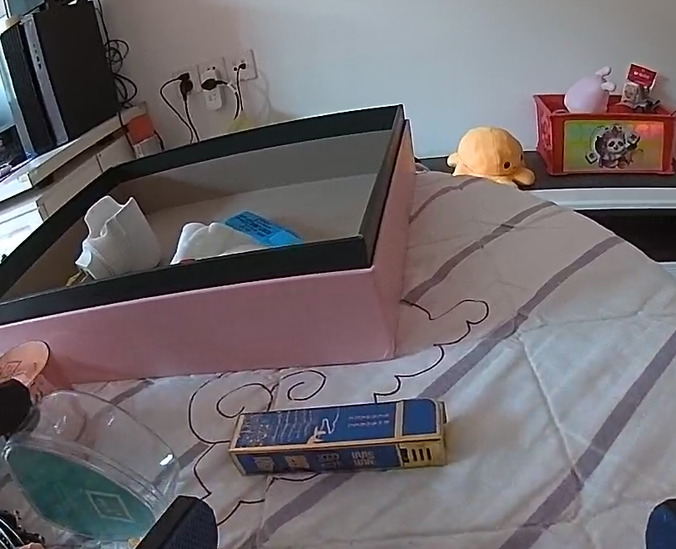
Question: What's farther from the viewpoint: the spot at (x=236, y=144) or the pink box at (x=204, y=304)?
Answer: The spot at (x=236, y=144).

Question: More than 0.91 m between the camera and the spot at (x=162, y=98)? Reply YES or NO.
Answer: YES.

